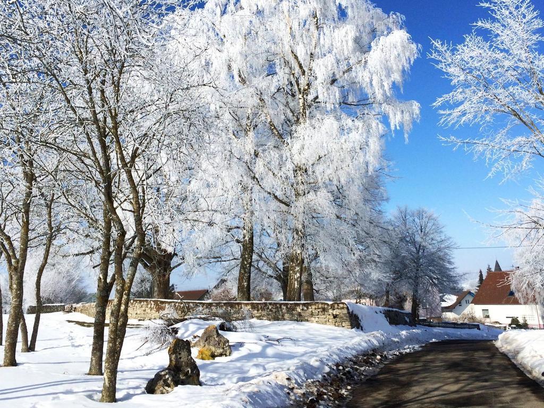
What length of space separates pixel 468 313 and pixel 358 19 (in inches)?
1907

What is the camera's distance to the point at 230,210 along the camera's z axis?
1539 centimetres

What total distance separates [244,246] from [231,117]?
488 centimetres

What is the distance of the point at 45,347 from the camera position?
12.0 metres

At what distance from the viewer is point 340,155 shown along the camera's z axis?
589 inches

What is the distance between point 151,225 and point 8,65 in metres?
3.37

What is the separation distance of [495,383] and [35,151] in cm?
865

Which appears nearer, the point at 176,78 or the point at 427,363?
the point at 176,78

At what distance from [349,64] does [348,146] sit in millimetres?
4061

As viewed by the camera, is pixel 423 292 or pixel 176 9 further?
pixel 423 292

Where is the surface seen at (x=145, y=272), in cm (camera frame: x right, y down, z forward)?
(-835, 450, 2845)

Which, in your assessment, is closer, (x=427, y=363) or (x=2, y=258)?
(x=427, y=363)

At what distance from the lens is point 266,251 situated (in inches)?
690

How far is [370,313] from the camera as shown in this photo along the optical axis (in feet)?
53.8

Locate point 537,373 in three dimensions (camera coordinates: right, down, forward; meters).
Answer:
(4.89, 3.12, 7.96)

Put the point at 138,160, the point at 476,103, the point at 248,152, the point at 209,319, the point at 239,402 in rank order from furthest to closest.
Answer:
the point at 248,152, the point at 209,319, the point at 476,103, the point at 138,160, the point at 239,402

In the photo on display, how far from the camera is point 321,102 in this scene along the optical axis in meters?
16.7

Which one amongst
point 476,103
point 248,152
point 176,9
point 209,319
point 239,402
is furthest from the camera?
point 248,152

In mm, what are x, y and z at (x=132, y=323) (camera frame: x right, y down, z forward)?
(-5378, 4600, 16656)

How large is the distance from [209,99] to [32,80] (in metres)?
7.64

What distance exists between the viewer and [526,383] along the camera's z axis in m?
7.25

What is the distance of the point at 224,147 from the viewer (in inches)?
572

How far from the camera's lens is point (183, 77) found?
6.65 metres
